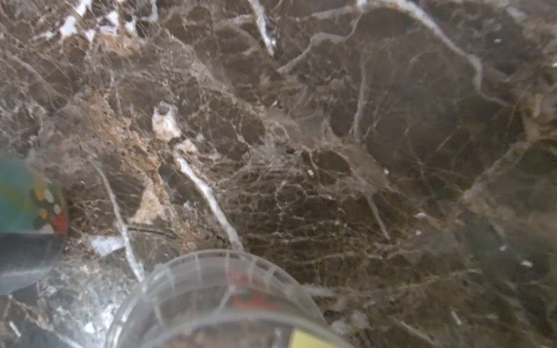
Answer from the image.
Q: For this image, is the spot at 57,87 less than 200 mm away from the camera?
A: yes
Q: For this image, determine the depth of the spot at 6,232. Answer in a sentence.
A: The distance between the camera and the spot at 6,232 comes out to 77 mm.
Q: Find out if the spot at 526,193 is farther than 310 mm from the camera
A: no
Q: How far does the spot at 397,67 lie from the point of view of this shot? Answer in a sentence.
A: The spot at 397,67 lies at roughly 142 mm from the camera.
